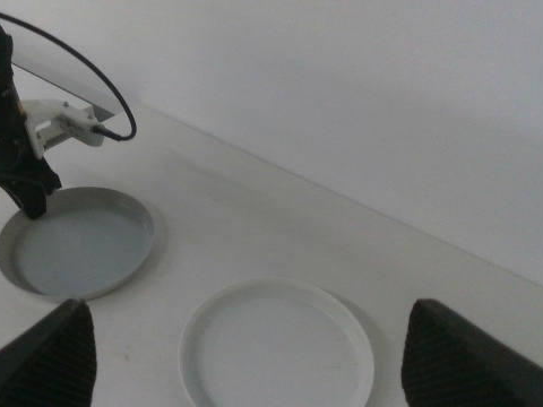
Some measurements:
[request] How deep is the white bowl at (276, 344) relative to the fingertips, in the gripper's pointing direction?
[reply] 34.6 centimeters
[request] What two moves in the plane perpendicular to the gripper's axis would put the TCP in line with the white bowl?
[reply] right 4.7 centimeters, down 24.9 centimeters
